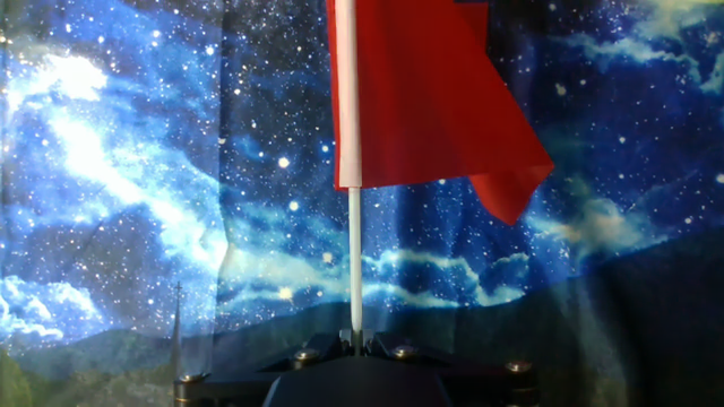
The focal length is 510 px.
- What is the Euclidean distance between the spot at pixel (670, 266) and the spot at pixel (429, 295)? Answer in m.
= 0.189
- Tell me the distance from the camera to the spot at pixel (49, 111). Answer in m.
= 0.457
- Depth estimate for the spot at pixel (14, 243), please. Answer in m.
= 0.462
- How far away does the spot at pixel (670, 266) sit from the point where this was shot? Answer in m.
= 0.402
- I'd like the distance from the camera to the spot at pixel (553, 364). Answer in m.
= 0.410
